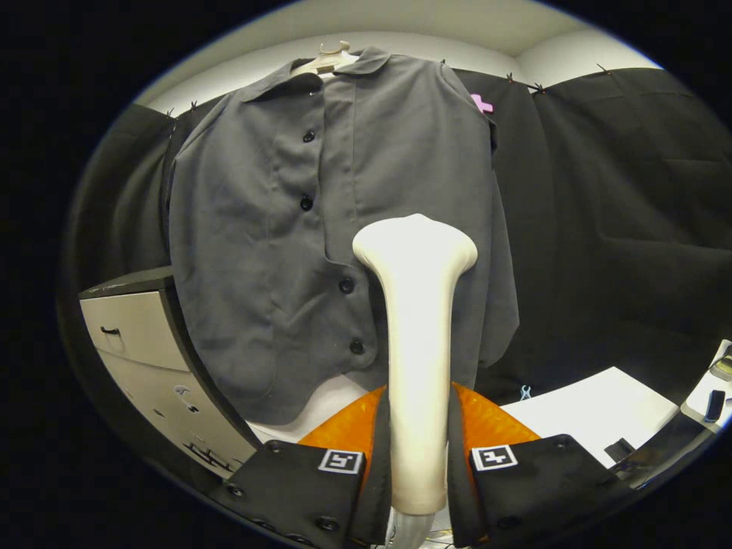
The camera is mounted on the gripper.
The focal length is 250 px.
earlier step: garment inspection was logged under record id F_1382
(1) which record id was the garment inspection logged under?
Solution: the garment inspection was logged under record id F_1382.
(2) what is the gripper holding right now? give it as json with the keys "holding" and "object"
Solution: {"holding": true, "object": "cream t-shaped handheld tool, likely a garment steamer"}
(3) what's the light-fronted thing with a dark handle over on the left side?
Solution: a drawer cabinet
(4) Is the camera closer to pixel (305, 174) than to pixel (508, 109)? Yes or no?
Solution: yes
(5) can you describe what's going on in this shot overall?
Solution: a dark grey collared garment with buttons down the front is hanging up in front of black curtains. a gripper at the bottom holds a pale, t-shaped object up toward it. there's a light-fronted cabinet with drawers on the left and a white surface at the lower right.
(6) how far is pixel (503, 287) from the cream garment steamer located at (415, 320) in real life
Solution: ~8.6 inches
(7) In this picture, how far from the camera is pixel (476, 444)?
Solution: ~2.6 inches
(8) So how far away from us is the cream garment steamer located at (415, 320) in this picture?
Solution: ~5.3 inches
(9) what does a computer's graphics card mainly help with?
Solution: rendering images and video
